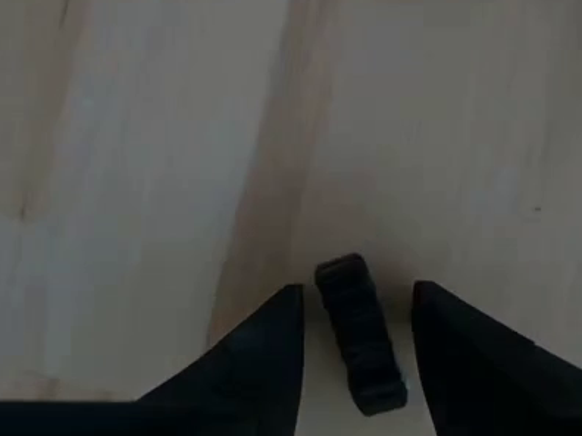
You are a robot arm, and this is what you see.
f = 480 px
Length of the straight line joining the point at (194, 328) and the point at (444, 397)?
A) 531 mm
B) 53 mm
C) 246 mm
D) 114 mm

B

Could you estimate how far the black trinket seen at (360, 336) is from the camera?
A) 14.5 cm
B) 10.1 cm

B

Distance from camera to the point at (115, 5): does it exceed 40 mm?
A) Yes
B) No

A

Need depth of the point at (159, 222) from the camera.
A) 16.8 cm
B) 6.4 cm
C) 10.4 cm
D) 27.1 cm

C

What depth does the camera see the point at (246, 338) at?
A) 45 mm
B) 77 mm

B

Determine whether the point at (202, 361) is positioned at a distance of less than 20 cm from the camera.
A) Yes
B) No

A

